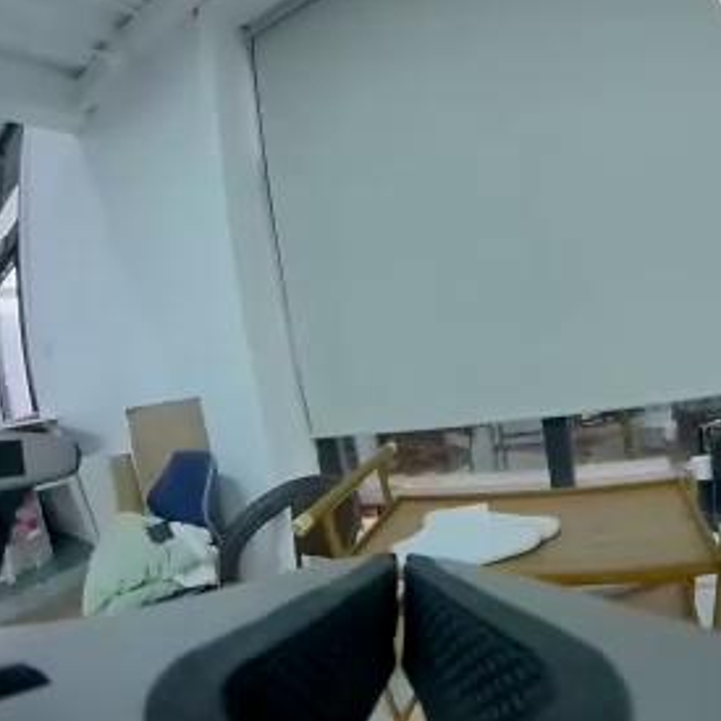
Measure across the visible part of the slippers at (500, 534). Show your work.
Actual span ≈ 26.8 cm
Opposite edges: (415, 534), (557, 534)
Apparent span = 557 - 415 = 142 px
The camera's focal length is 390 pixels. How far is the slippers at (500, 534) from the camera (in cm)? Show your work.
Depth = focal length × actual span / apparent span = 390 × 26.8 / 142 = 73.6 cm
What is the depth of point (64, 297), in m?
2.037
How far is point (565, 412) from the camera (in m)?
1.143
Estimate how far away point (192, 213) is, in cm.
142.0
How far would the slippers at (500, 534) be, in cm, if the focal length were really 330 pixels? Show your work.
Depth = focal length × actual span / apparent span = 330 × 26.8 / 142 = 62.3 cm
